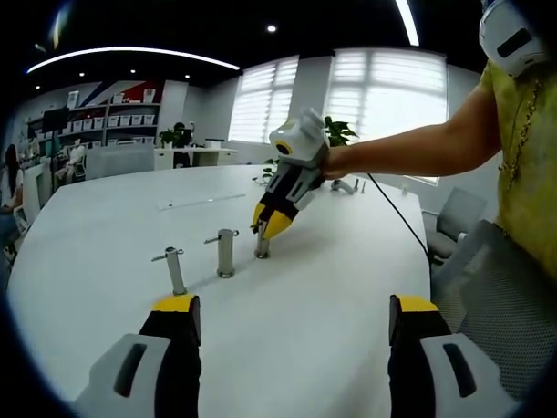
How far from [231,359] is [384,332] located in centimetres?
17.1

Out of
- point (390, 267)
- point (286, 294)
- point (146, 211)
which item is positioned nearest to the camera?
point (286, 294)

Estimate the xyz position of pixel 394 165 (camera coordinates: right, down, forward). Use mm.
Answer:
(175, -68, 251)

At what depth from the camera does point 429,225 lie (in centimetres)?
165.7

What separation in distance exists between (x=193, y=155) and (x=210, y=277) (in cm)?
399.8

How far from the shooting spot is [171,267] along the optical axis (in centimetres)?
17.8

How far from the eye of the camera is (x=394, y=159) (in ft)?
0.81

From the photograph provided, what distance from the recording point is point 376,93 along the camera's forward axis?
6.508 feet

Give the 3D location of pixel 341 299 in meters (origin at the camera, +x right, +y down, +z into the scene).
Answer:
(0.081, 0.120, 0.224)

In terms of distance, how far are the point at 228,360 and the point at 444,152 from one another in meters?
0.37

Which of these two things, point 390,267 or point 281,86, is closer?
point 390,267

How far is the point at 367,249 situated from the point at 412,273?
0.11 m

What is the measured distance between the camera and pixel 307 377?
119 millimetres

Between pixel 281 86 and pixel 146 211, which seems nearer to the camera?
pixel 146 211

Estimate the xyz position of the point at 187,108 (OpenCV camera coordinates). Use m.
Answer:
(-2.543, -2.761, 4.350)

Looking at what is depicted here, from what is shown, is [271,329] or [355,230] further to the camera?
[355,230]

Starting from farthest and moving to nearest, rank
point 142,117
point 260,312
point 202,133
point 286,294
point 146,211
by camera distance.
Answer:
1. point 202,133
2. point 142,117
3. point 146,211
4. point 286,294
5. point 260,312

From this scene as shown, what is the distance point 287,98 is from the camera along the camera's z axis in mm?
2947

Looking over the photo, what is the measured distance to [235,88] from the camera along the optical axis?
3.75 metres

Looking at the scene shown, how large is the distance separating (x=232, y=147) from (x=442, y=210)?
3872 millimetres

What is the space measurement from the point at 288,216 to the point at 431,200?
7.466 ft

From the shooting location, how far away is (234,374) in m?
0.12

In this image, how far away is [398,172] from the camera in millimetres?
255
